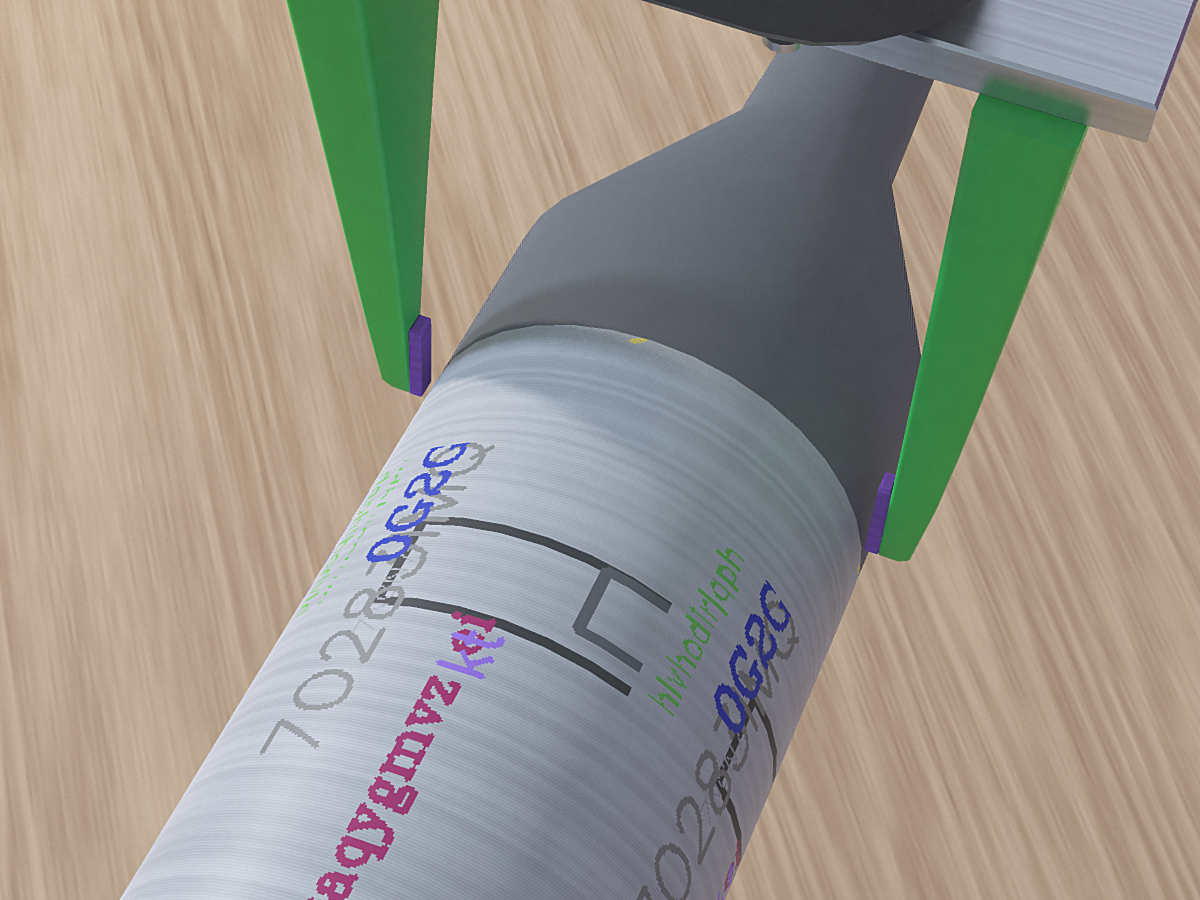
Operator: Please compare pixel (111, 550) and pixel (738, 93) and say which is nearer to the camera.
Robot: pixel (111, 550)
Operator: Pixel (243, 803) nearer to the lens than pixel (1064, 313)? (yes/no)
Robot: yes
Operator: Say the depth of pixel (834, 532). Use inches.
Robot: 14
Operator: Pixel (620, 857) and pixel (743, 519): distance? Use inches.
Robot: 2
